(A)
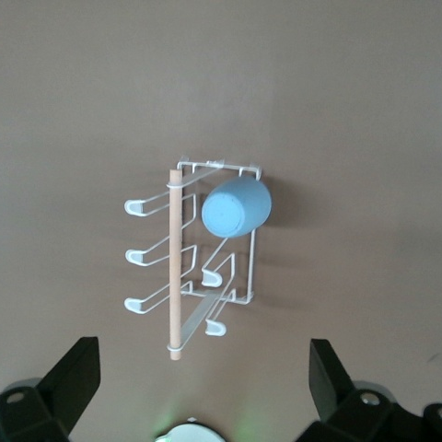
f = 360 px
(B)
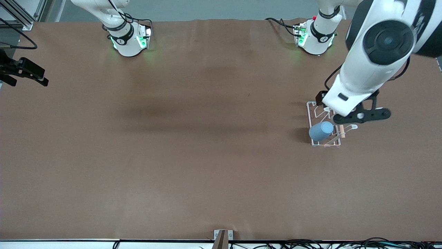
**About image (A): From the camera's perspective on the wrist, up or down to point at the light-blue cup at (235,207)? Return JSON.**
{"value": "up"}

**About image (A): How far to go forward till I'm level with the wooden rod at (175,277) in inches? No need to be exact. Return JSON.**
{"value_in": 11}

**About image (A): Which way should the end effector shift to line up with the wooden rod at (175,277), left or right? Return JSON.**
{"value": "left"}

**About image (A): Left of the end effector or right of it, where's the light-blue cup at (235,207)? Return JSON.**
{"value": "right"}

